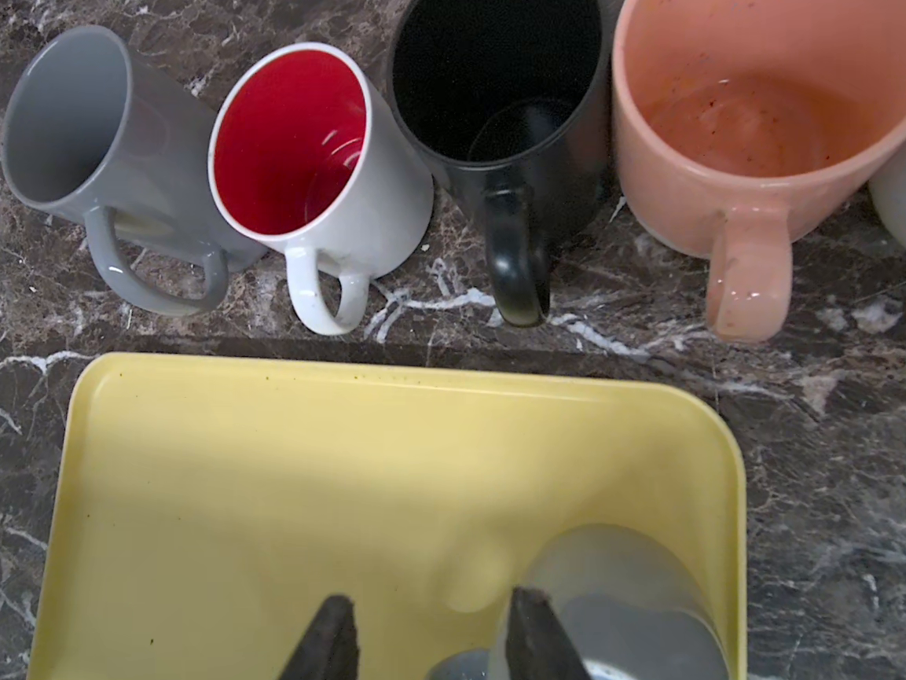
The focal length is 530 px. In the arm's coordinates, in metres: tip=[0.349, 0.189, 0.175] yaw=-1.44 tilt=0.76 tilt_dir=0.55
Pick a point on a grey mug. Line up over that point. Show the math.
Grey mug: pixel (627, 588)
Spot straight below the gripper: (553, 510)
Error right in the image ~ 0.032 m
Error up in the image ~ -0.013 m
Image right, in the arm's axes = (cos(yaw), sin(yaw)) = (cos(-1.44), sin(-1.44)) = (0.130, -0.991)
Image up, in the arm's axes = (-sin(yaw), cos(yaw)) = (0.991, 0.130)
Move = error right * image right + error up * image up = 0.032 * (0.130, -0.991) + (-0.013) * (0.991, 0.130) = (-0.009, -0.033) m
Target = tip + move = (0.349, 0.189) + (-0.009, -0.033) = (0.340, 0.156) m
Distance to move = sqrt((-0.009)**2 + (-0.033)**2) = 0.034 m
Already lined up (within 0.02 m)? 0.034 >= 0.02, so no
